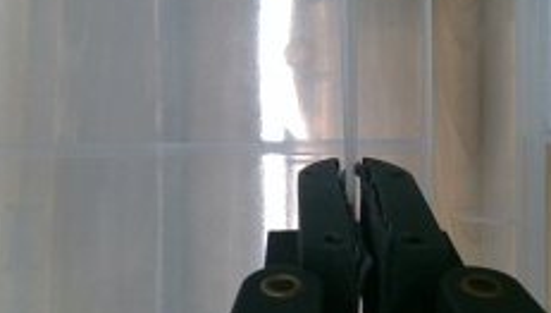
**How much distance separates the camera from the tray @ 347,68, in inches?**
10.8

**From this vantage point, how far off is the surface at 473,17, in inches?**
10.3

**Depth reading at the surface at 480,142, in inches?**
10.1

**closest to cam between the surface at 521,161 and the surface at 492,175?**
surface at 521,161

